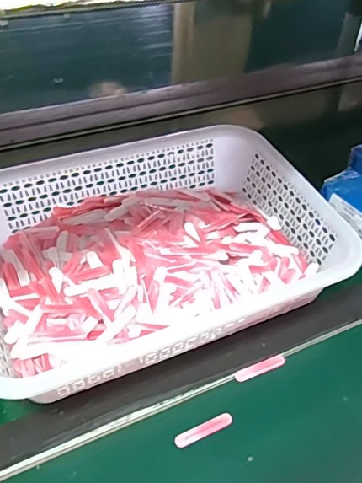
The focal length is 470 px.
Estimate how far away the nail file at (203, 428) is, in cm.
39.3
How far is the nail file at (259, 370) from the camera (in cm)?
43.8
